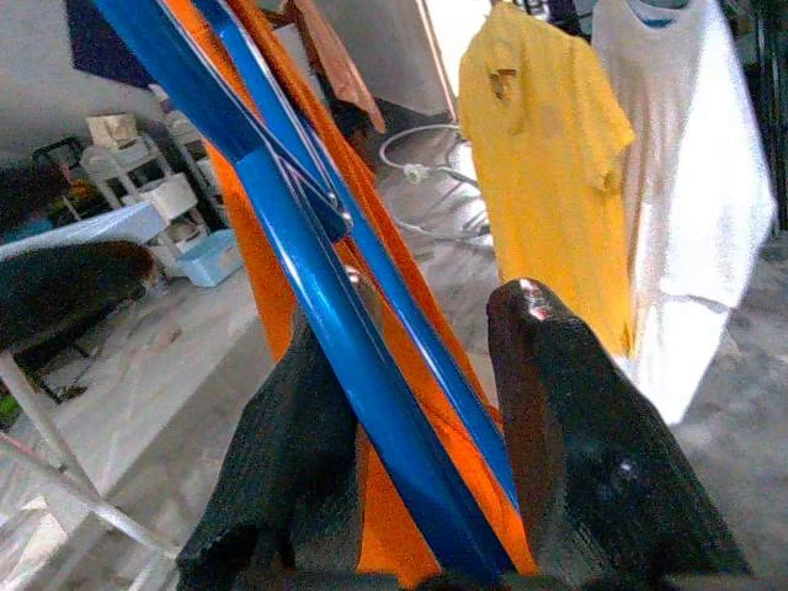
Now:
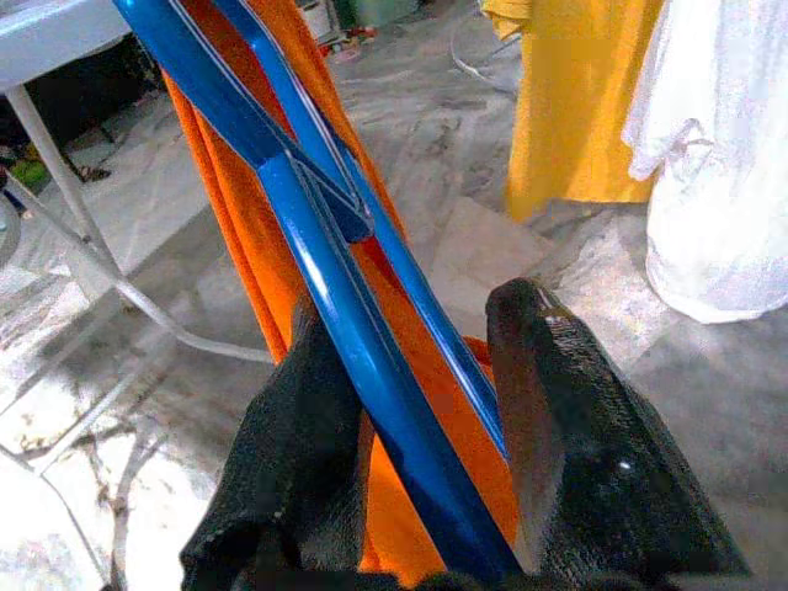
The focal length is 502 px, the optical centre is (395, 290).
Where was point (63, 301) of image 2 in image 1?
[36, 539]
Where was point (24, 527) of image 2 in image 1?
out of view
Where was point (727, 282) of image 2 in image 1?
[692, 374]
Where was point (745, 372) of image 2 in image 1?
[745, 459]
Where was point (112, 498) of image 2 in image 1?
out of view
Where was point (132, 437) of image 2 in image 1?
out of view
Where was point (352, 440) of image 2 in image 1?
on the gripper
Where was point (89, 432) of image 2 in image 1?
out of view
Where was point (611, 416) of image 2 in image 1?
on the gripper
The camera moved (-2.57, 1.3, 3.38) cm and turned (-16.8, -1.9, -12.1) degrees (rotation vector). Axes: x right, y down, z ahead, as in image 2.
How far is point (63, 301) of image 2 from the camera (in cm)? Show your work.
Same point in image 1: (36, 539)
Lens distortion: small
Corrected for the turn = (36, 539) rotated by (16.8, 1.9, 12.1) degrees = (60, 303)
Disparity in x = 60 - 63 = -3 px, too small to triangulate
Depth ≈ 138.4 cm
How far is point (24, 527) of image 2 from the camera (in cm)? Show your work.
Same point in image 1: out of view, so can't triangulate
Depth ≈ 92.2 cm
